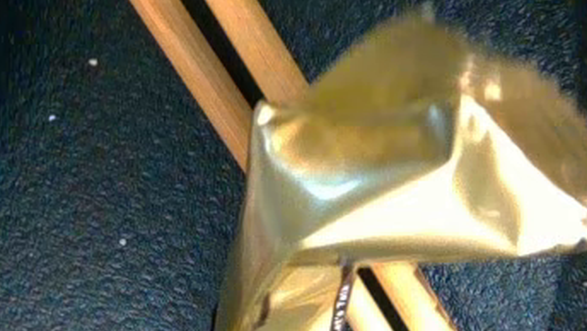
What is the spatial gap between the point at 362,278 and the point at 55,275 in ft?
0.205

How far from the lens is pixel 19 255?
4.29 inches

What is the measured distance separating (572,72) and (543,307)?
0.140 feet

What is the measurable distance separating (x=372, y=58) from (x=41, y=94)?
0.063 metres

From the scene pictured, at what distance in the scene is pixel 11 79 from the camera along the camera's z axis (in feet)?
0.343

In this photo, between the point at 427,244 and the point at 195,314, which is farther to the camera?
the point at 195,314

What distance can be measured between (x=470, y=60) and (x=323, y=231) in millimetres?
37

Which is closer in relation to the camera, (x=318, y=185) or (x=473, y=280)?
(x=318, y=185)

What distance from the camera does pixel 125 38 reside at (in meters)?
0.104

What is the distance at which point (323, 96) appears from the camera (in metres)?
0.091

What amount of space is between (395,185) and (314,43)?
0.112 feet

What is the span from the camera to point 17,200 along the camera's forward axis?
108 mm

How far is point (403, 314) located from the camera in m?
0.105

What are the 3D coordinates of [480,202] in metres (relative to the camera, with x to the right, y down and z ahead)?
(0.027, 0.006, 0.086)

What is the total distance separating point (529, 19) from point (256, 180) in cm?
5.5

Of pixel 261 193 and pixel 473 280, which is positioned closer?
pixel 261 193

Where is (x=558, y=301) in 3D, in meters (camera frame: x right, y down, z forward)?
(0.049, 0.025, 0.107)

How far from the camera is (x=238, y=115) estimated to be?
0.335 feet

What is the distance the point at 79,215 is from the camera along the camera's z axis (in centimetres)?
10.8

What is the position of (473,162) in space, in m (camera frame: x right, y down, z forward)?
(0.026, 0.000, 0.084)

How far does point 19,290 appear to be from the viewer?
11.0 cm
